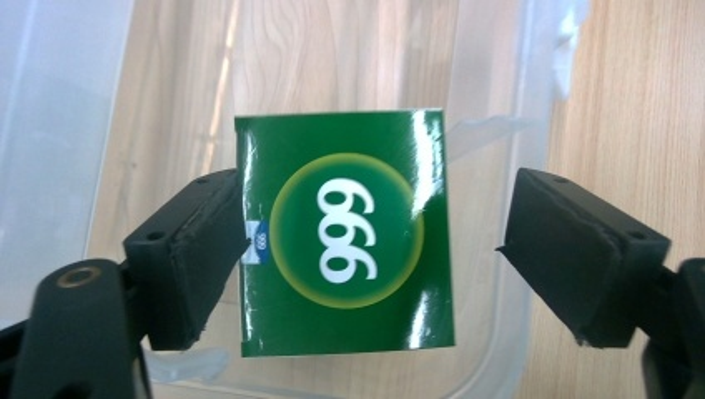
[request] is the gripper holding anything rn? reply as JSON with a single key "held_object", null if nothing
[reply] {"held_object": null}
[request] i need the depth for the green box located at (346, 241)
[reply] 131 millimeters
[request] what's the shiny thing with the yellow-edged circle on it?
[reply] a green 999 box
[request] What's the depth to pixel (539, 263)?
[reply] 92 millimeters
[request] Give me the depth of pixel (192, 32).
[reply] 216 millimeters
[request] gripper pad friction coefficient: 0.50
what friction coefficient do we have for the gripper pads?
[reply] The gripper pad friction coefficient is 0.50.
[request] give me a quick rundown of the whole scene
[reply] A green box marked 999 sits in a clear plastic bin on a wood-grain surface. Two black gripper jaws are open on either side of the box, with a gap on the right.
